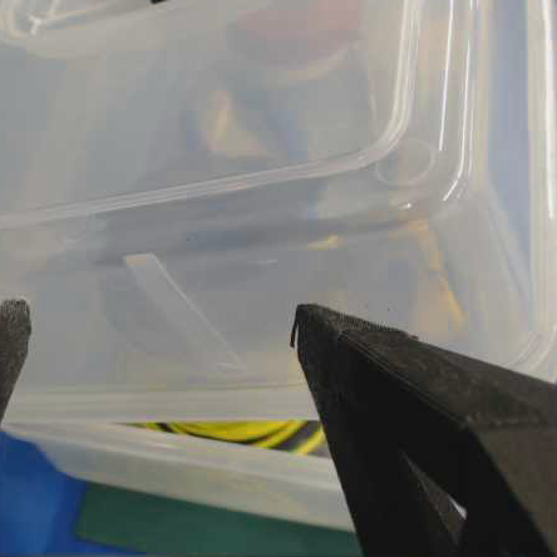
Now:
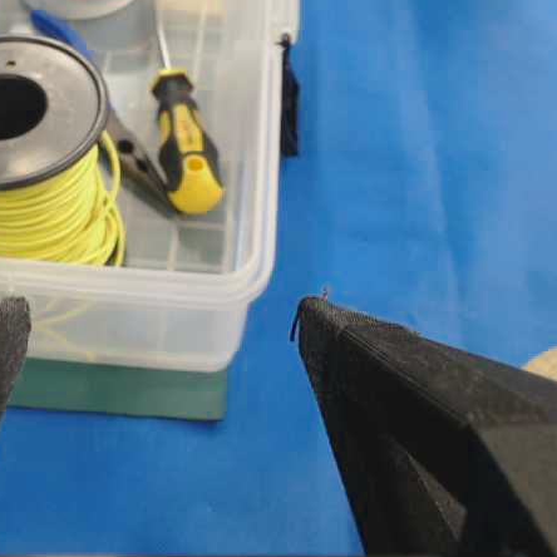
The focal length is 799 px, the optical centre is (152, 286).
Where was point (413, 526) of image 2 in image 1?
on the gripper
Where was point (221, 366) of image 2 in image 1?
hidden
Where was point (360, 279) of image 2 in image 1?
out of view
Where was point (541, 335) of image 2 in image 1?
out of view
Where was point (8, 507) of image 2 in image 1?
out of view
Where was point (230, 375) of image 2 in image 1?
hidden
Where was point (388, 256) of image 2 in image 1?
out of view
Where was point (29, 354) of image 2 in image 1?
[249, 513]
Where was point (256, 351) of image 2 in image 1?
hidden
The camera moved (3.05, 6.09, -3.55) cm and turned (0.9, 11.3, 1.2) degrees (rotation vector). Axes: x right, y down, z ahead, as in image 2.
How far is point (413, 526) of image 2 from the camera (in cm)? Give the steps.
Match in image 1: it moves with the camera, so can't triangulate
Estimated depth ~ 12.3 cm
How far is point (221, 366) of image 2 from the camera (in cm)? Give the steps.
Match in image 1: hidden, so can't triangulate
Estimated depth ~ 32.7 cm
